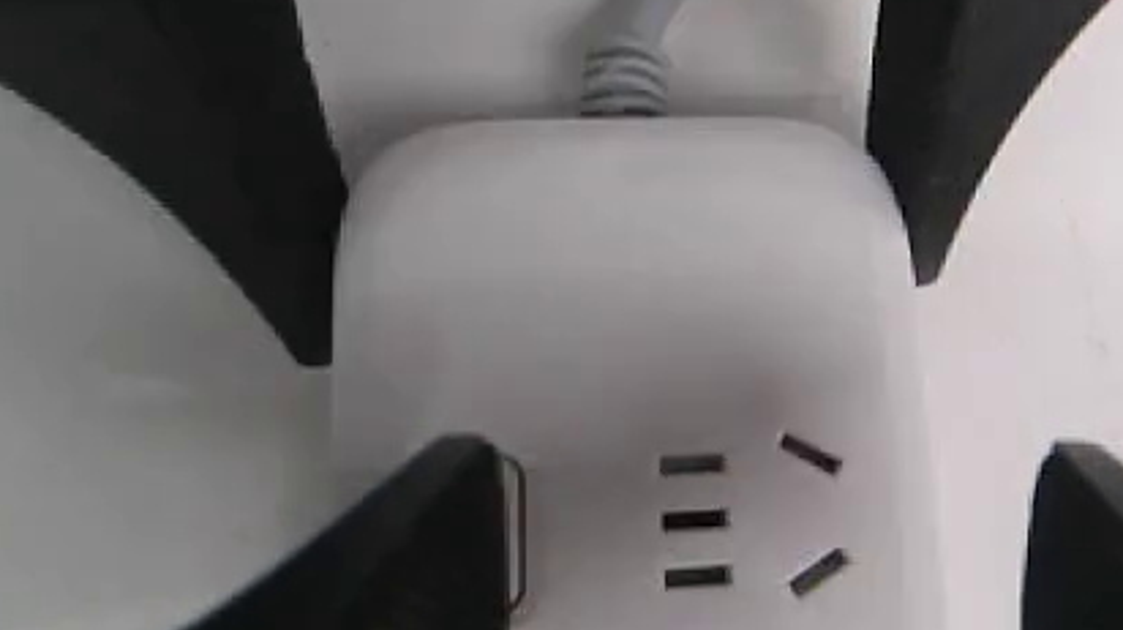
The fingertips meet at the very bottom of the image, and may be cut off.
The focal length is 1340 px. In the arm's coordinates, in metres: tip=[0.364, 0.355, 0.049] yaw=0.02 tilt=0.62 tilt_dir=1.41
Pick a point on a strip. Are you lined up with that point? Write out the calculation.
Strip: at (704, 342)
Going straight down, the gripper lands at: (723, 598)
Gap right in the image ~ -0.003 m
Gap up in the image ~ 0.028 m
Image right, in the arm's axes = (cos(yaw), sin(yaw)) = (cos(0.02), sin(0.02)) = (1.000, 0.020)
Image up, in the arm's axes = (-sin(yaw), cos(yaw)) = (-0.020, 1.000)
Move = gap right * image right + gap up * image up = -0.003 * (1.000, 0.020) + 0.028 * (-0.020, 1.000) = (-0.004, 0.028) m
Target = tip + move = (0.364, 0.355) + (-0.004, 0.028) = (0.360, 0.383) m
Distance to move = sqrt((-0.004)**2 + 0.028**2) = 0.028 m
Lined up (within 0.02 m)? 0.028 >= 0.02, so no
